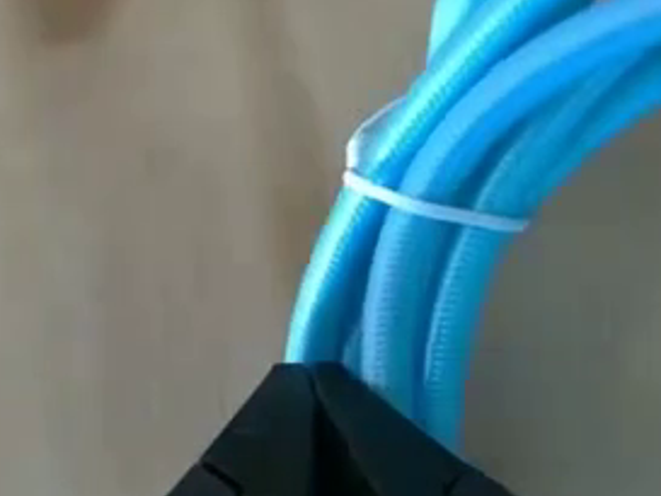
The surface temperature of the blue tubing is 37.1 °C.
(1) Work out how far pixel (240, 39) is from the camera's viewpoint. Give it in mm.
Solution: 119 millimetres.
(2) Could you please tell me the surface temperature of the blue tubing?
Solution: The surface temperature of the blue tubing is 37.1 °C.
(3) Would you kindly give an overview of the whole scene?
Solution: Several loops of blue, textured tubing curve through the right side of the view, bound together by a thin white tie. The black tip of a gripper reaches in from the bottom. The background is a plain, blurry brownish-grey surface.
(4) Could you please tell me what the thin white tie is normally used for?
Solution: Bundling things together
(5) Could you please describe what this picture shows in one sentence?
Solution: A coil of blue tubing held together by a white tie lies on a brownish-grey surface, with a black gripper at the bottom edge.
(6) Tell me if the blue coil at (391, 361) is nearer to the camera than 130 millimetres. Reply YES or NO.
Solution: YES.
